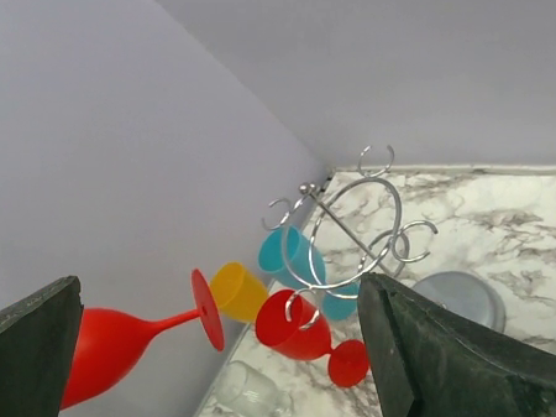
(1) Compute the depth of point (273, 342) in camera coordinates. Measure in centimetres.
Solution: 63.5 cm
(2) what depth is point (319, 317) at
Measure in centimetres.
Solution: 64.1 cm
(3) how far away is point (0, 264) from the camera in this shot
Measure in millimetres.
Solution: 708 mm
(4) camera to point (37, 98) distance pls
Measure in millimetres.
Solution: 725 mm
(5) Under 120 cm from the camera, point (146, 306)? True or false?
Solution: True
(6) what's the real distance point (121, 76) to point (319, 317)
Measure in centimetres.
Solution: 51.1 cm
